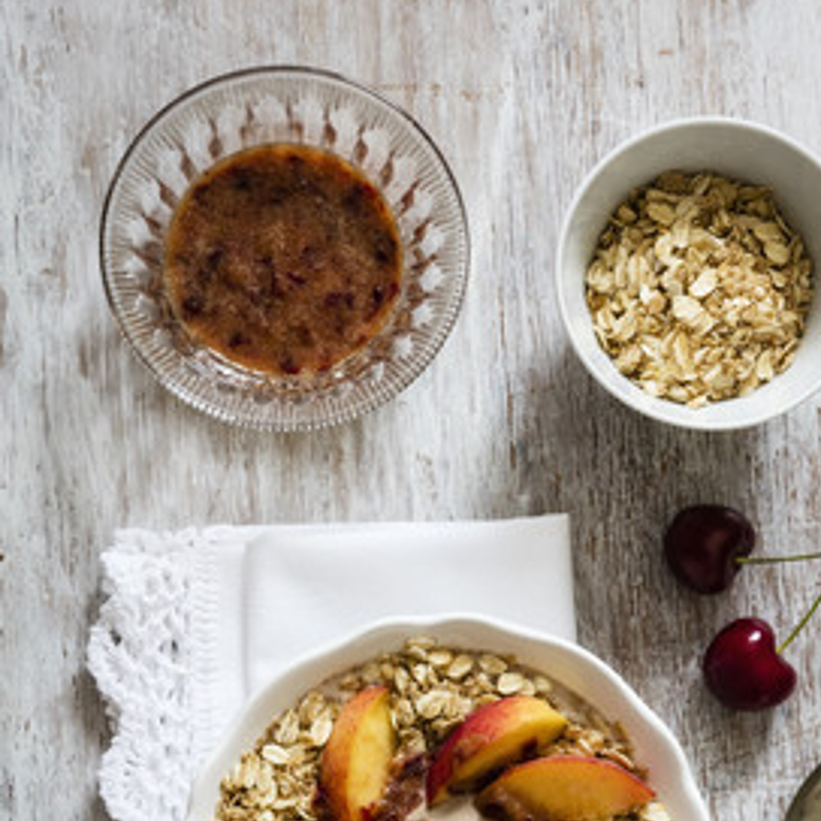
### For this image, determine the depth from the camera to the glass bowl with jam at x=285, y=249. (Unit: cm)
73.5 cm

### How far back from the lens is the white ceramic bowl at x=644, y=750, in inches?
27.6 in

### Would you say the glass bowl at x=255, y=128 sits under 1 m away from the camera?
Yes

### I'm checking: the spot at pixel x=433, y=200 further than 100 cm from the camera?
No

